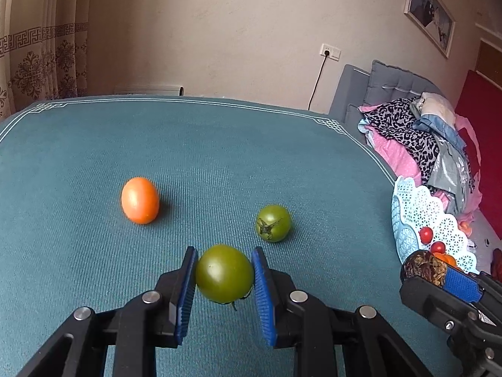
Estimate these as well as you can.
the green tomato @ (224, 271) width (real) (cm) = 3
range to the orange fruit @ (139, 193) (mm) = 188
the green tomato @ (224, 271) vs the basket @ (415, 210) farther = basket
